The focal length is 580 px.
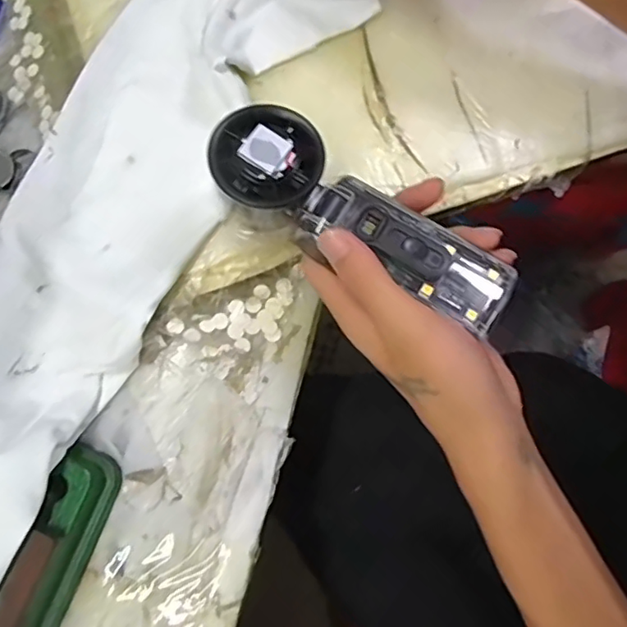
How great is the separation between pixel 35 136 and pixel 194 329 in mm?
179

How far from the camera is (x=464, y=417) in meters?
0.269

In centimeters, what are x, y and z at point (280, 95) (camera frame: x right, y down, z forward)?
(-2.2, -14.0, 36.6)

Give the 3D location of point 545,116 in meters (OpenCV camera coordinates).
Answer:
(0.147, -0.126, 0.368)

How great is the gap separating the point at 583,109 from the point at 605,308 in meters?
0.775

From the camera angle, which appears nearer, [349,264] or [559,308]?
[349,264]

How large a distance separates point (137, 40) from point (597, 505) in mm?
460

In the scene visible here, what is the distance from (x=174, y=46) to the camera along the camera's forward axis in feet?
1.199

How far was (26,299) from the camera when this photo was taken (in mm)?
346

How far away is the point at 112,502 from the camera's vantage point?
33.1 cm

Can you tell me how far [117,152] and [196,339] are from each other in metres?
0.126

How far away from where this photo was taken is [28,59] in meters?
0.388

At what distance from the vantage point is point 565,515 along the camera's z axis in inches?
11.24

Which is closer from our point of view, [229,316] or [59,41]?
[229,316]

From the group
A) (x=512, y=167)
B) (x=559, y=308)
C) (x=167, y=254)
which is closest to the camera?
(x=167, y=254)

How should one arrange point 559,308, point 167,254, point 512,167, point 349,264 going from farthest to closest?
point 559,308 → point 512,167 → point 167,254 → point 349,264

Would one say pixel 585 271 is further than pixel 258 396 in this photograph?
Yes

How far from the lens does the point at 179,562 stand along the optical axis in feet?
1.058

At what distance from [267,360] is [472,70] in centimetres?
22.9

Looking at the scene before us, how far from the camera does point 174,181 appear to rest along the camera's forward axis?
34.2cm

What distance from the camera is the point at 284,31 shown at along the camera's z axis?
0.375 meters

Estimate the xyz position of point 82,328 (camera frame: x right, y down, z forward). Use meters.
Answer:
(-0.131, 0.008, 0.328)

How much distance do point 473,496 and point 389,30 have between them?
29.0 centimetres
